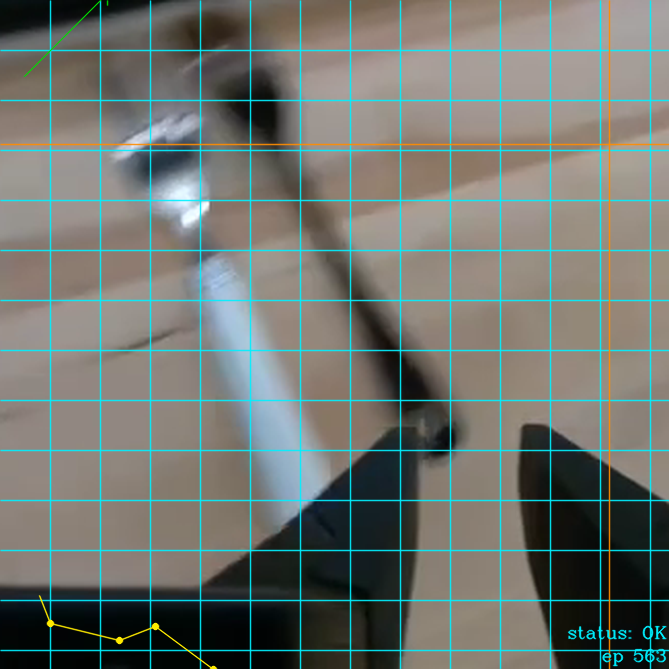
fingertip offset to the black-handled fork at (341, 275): left: 4 cm, then up: 0 cm, then forward: 12 cm
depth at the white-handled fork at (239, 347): 21 cm
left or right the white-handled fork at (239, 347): left
